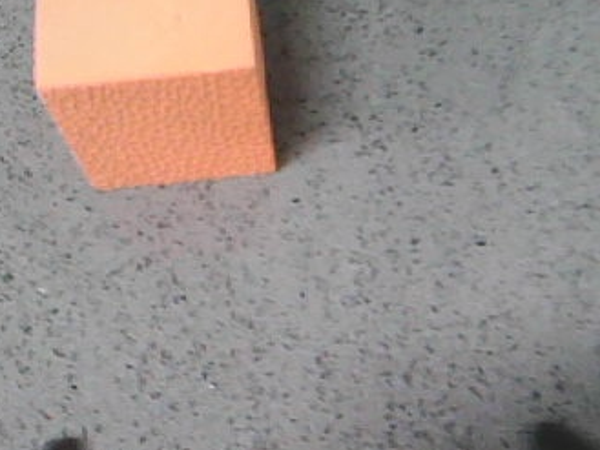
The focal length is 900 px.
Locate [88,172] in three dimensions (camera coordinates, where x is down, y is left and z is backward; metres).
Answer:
(-0.017, 0.067, -0.285)

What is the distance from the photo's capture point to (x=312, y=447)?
257 millimetres

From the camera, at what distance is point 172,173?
29.1 cm

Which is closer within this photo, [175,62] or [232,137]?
[175,62]

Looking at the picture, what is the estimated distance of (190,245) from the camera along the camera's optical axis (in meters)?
0.287

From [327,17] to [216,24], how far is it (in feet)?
0.272

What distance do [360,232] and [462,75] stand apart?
0.069 meters

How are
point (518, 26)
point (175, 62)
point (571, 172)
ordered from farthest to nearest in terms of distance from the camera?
1. point (518, 26)
2. point (571, 172)
3. point (175, 62)

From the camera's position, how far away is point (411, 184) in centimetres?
29.2

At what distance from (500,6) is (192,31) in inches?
4.98

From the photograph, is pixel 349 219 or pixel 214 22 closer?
pixel 214 22

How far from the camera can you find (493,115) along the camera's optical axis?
302 mm

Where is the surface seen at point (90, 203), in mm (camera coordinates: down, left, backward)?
(-7, 69, -295)

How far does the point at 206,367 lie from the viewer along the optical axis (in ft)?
0.882

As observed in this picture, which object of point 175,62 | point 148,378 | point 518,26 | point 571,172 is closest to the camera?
point 175,62

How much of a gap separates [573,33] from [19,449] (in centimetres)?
22.7

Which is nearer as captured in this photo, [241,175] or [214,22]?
[214,22]

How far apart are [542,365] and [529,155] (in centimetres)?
7.1

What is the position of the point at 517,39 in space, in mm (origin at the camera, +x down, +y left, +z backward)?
(-65, -75, -315)

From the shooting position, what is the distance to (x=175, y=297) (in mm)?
279

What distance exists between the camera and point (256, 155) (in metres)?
0.285

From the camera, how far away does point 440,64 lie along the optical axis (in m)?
0.312
